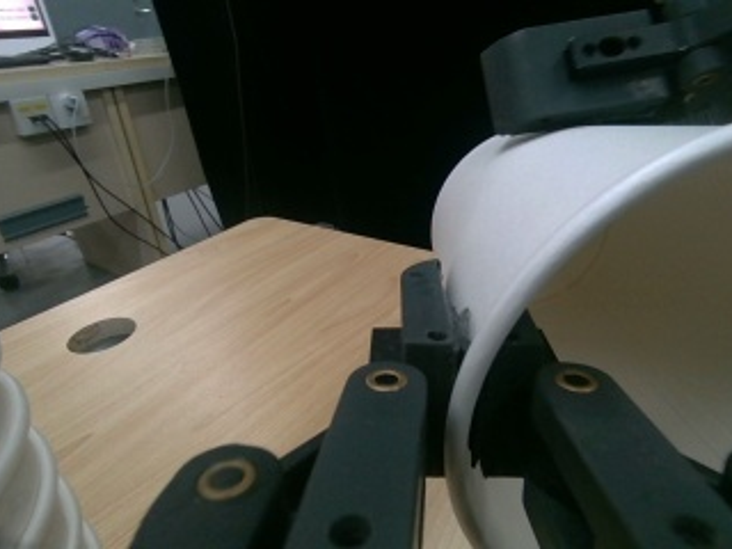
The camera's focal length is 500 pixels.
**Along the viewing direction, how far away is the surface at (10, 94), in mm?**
1246 millimetres.

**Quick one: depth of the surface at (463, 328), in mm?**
85 millimetres.

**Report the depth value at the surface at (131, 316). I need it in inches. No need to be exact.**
17 inches.

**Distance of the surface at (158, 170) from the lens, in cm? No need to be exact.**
158 centimetres.

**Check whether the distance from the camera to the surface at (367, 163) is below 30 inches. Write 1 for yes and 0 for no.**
0

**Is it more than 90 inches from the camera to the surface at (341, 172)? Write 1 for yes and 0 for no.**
0

